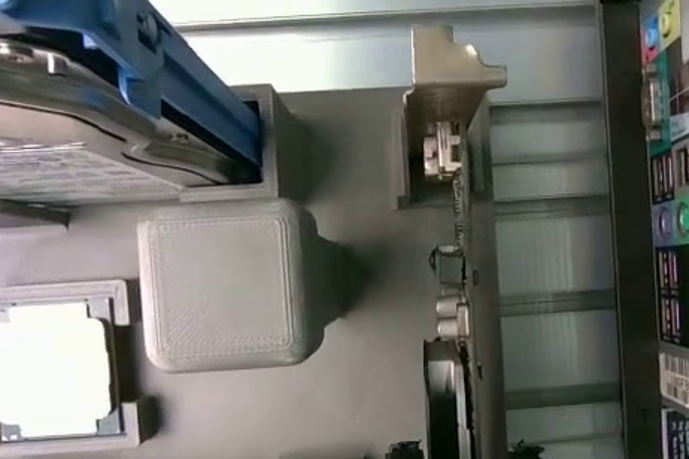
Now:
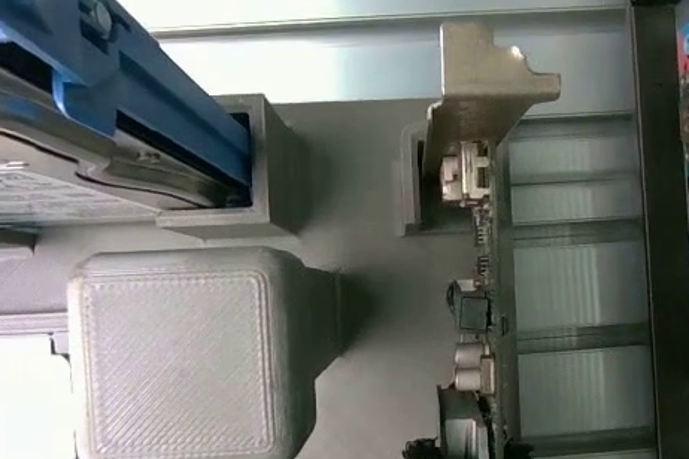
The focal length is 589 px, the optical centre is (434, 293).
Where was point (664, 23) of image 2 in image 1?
[628, 18]
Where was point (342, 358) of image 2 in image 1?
[343, 318]
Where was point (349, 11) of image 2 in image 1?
[347, 7]
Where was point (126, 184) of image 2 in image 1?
[159, 162]
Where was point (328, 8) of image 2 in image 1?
[327, 5]
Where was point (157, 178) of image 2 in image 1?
[184, 156]
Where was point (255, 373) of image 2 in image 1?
[278, 291]
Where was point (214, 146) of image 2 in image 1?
[231, 130]
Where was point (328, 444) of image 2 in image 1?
[331, 397]
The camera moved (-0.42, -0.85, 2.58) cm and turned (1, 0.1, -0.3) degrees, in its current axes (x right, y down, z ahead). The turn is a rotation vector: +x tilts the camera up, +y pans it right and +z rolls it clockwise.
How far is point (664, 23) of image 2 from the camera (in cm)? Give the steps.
In image 1: (628, 18)
Lens distortion: small
Without the rotation = (628, 18) rotated by (-1, -0.1, 0.3) degrees = (627, 32)
Shift in x = 627 - 664 = -37 px
Pixels from centre = 627 - 434 = 193 px
Depth = (focal length · move right - pixels from centre · move ahead) / shift = (589 · (-0.42) - 193 · 2.58) / (-37) = (-247.38 - 497.94) / (-37) = -745.32 / (-37) = 20.1 cm
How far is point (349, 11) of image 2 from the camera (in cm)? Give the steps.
In image 1: (347, 7)
Lens distortion: small
Without the rotation = (347, 7) rotated by (-1, -0.1, 0.3) degrees = (348, 19)
Shift in y = 19 - 11 = 8 px, too small to triangulate
Estimated depth ≈ 21.4 cm
